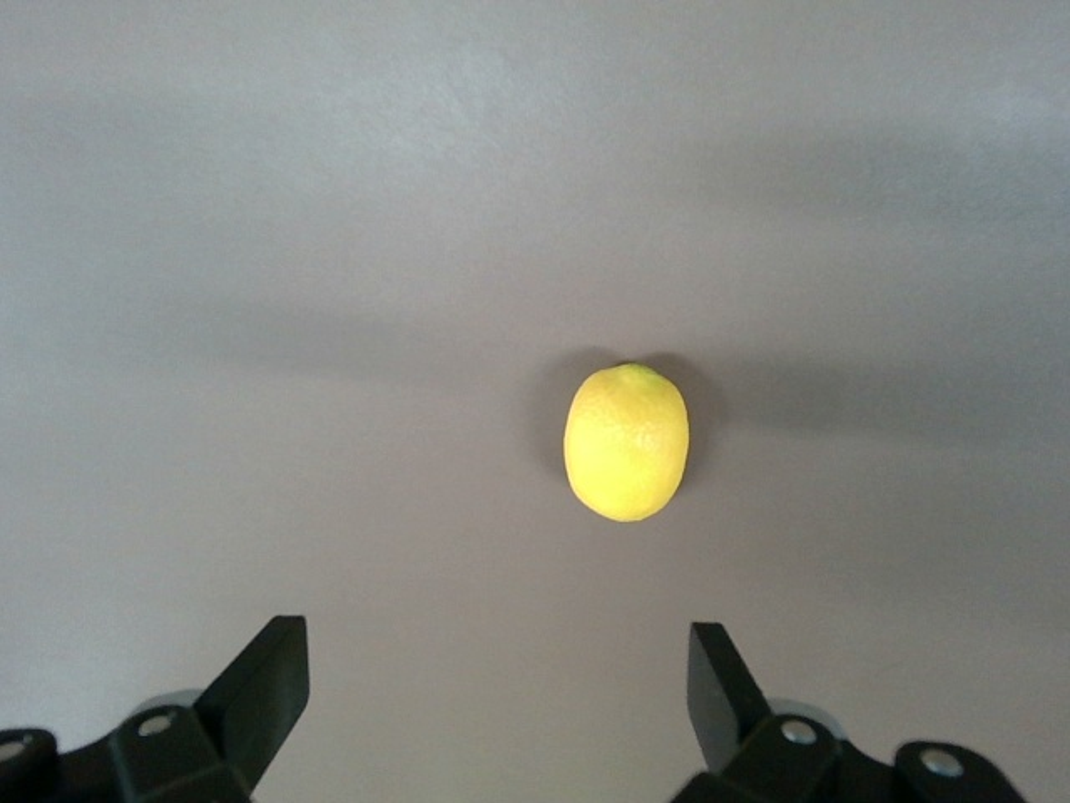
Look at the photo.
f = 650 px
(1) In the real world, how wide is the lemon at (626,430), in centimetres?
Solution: 6.1
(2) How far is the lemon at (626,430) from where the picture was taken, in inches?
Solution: 12.1
